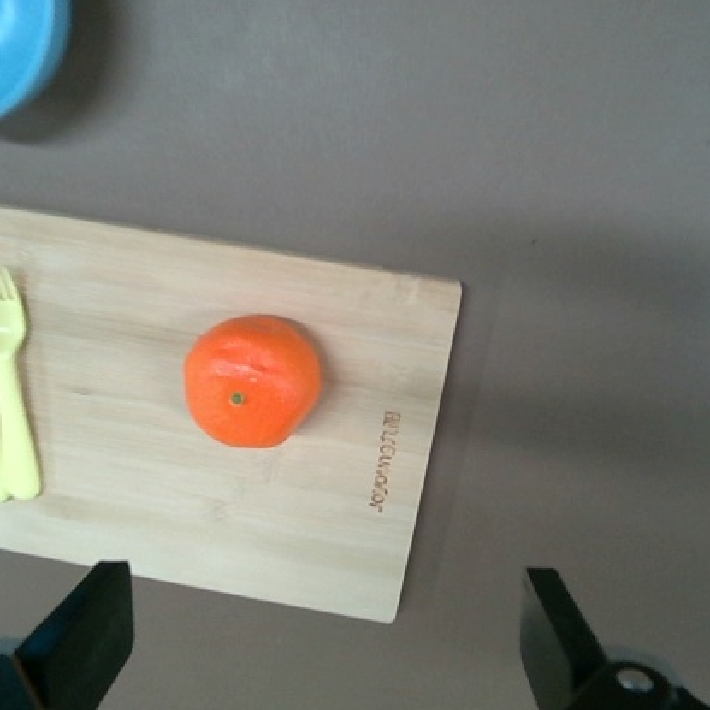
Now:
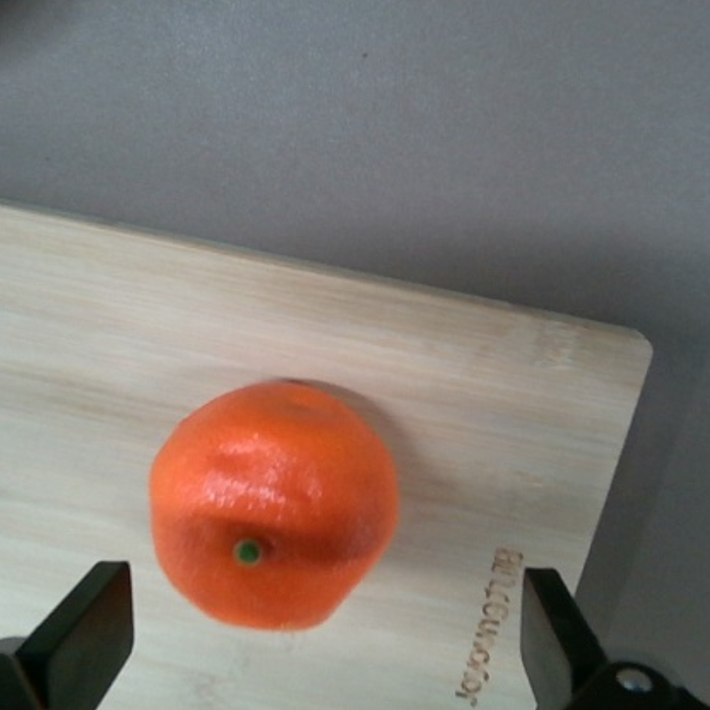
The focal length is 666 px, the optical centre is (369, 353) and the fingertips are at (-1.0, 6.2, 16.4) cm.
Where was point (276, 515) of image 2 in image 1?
[251, 379]
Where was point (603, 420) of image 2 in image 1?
[437, 331]
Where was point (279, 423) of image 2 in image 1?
[251, 333]
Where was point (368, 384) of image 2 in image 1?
[303, 315]
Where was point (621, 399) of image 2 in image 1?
[447, 319]
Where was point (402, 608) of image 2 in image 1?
[333, 451]
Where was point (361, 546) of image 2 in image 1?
[297, 397]
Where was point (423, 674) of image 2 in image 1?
[348, 493]
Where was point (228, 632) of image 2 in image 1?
[229, 460]
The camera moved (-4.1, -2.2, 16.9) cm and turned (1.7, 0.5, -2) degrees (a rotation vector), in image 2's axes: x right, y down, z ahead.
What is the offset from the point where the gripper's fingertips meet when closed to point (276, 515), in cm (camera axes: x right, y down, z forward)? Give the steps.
Match in image 1: (251, 379)
Lens distortion: small
Without the rotation = (251, 379) rotated by (-1.7, -0.5, 2) degrees = (244, 395)
Shift in y = 395 - 515 = -120 px
Pixels from centre = 395 - 353 = 42 px
Depth = (focal length * move down - pixels from centre * move ahead) / shift = (666 * (-2.2) - 42 * 16.9) / (-120) = (-1465.2 - 709.8) / (-120) = -2175 / (-120) = 18.1 cm
Right of the camera = (x - centre x) * depth / focal length = (276 - 369) * 18.1 / 666 = -2.5 cm
Down from the camera = (y - centre y) * depth / focal length = (515 - 353) * 18.1 / 666 = 4.4 cm
Offset = (right, down, depth) - fingertips = (-2.5, 4.4, 18.1) - (-1.0, 6.2, 16.4) = (-1.5, -1.8, 1.7) cm
If I closed now, would that point be between the fingertips? no
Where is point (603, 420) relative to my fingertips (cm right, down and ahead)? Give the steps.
Match in image 1: (437, 331)
Lens distortion: small
Without the rotation = (437, 331) rotated by (-1.7, -0.5, 2) degrees = (431, 353)
Shift in x = 431 - 603 = -172 px
Pixels from centre = 431 - 369 = 62 px
Depth = (focal length * move right - pixels from centre * move ahead) / shift = (666 * (-4.1) - 62 * 16.9) / (-172) = (-2730.6 - 1047.8) / (-172) = -3778.4 / (-172) = 22.0 cm
Right of the camera = (x - centre x) * depth / focal length = (603 - 369) * 22.0 / 666 = 7.7 cm
Down from the camera = (y - centre y) * depth / focal length = (420 - 353) * 22.0 / 666 = 2.2 cm
Offset = (right, down, depth) - fingertips = (7.7, 2.2, 22.0) - (-1.0, 6.2, 16.4) = (8.7, -4.0, 5.6) cm
If I closed now, would that point be between the fingertips? no
